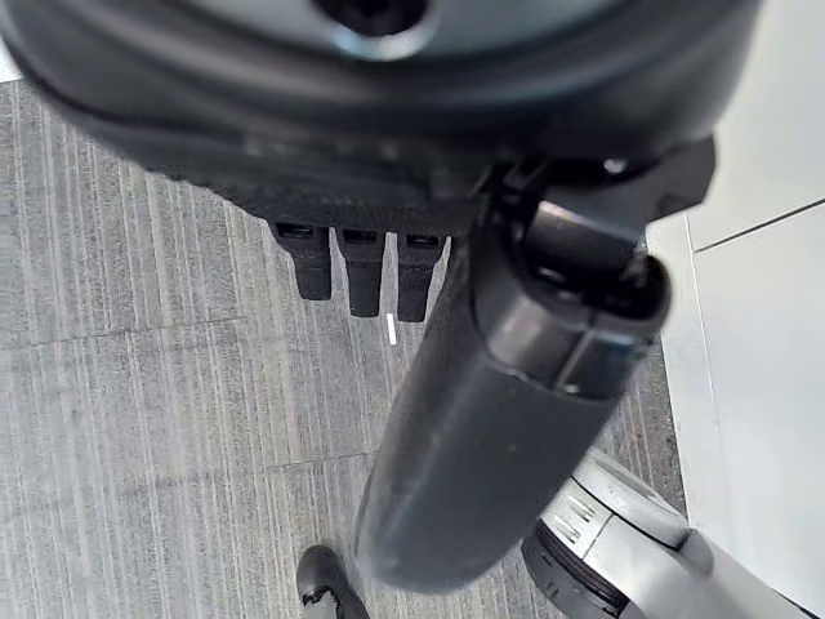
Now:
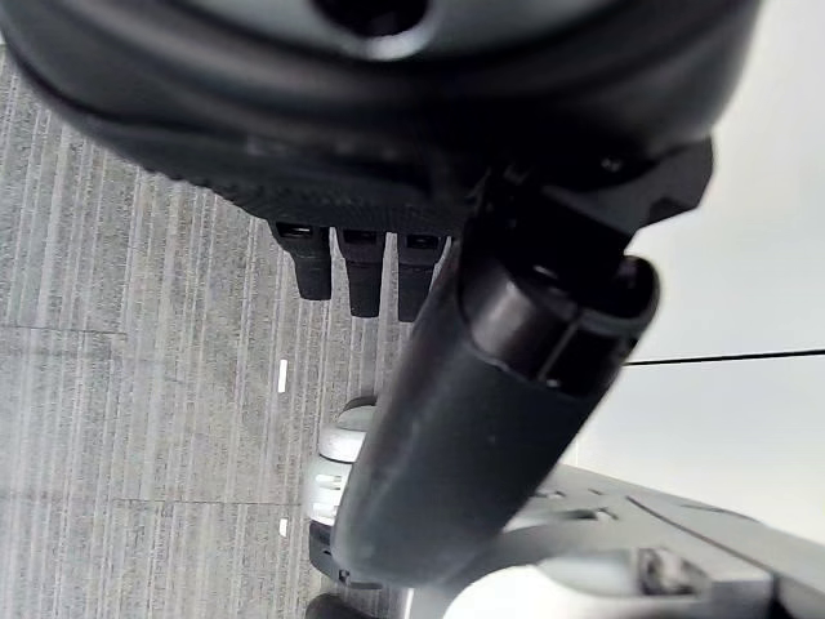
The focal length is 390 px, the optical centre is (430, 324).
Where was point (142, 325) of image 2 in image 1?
[258, 306]
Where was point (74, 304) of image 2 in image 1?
[193, 299]
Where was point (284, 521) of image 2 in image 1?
hidden
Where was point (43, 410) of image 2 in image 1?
[189, 400]
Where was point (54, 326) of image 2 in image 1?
[181, 323]
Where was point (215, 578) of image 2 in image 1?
hidden
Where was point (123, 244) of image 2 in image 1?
[222, 235]
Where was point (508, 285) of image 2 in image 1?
moved
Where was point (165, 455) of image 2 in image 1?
[305, 420]
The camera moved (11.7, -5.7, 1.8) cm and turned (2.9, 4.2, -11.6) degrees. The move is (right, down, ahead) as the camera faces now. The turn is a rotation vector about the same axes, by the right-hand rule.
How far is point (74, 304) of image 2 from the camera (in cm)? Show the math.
In image 1: (193, 299)
Lens distortion: small
With the camera's turn undone = (193, 299) rotated by (-2.9, -4.2, 11.6) degrees = (162, 266)
Parallax in x = 162 - 74 = 88 px
Pixels from centre = 162 - 430 = -268 px
Depth = (focal length * move right - pixels from centre * move ahead) / parallax = (390 * 11.7 - (-268) * 1.8) / 88 = (4563 - (-482.4)) / 88 = 5045.4 / 88 = 57.3 cm
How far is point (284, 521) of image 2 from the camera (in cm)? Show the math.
In image 1: hidden, so can't triangulate
Depth by eye ≈ 59.1 cm
